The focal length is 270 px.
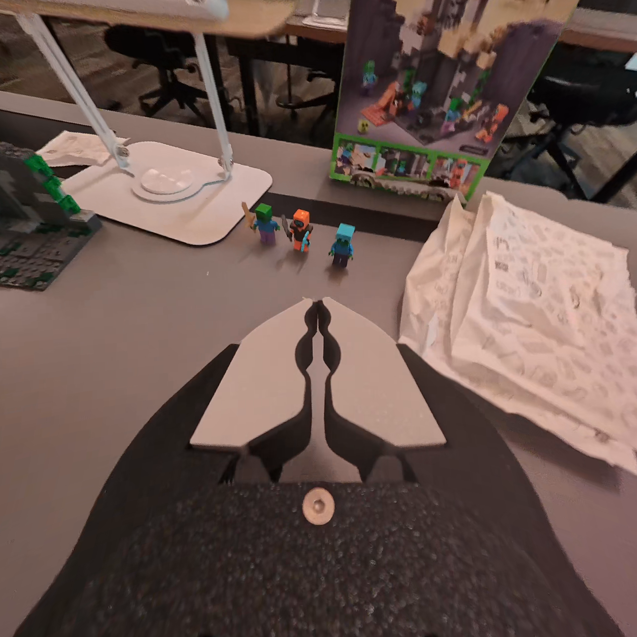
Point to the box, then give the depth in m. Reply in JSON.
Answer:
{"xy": [444, 89], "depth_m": 0.279}

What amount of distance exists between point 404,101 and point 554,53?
1351 millimetres

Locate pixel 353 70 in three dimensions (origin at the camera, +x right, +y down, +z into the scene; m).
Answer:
(0.037, -0.264, 0.285)

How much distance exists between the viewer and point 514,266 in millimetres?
231

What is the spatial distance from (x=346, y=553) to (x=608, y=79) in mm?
1842

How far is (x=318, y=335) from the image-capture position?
0.23m

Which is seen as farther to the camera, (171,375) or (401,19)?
(401,19)

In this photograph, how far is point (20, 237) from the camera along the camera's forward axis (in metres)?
0.27

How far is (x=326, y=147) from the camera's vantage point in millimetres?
1903

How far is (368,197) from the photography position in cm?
36.2

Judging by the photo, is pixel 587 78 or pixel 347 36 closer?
pixel 347 36

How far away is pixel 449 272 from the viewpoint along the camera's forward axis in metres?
0.28

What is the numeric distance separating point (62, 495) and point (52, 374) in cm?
8.9

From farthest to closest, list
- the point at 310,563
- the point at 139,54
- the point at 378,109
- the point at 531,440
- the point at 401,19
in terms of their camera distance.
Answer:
the point at 139,54, the point at 378,109, the point at 401,19, the point at 531,440, the point at 310,563

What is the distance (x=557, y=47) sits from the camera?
101.3 centimetres

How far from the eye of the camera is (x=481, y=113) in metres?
0.29

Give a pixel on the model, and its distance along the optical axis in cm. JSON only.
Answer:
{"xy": [33, 220], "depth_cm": 28.1}

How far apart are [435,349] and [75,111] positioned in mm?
657

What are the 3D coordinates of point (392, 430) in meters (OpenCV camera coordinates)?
(0.019, 0.028, 0.067)
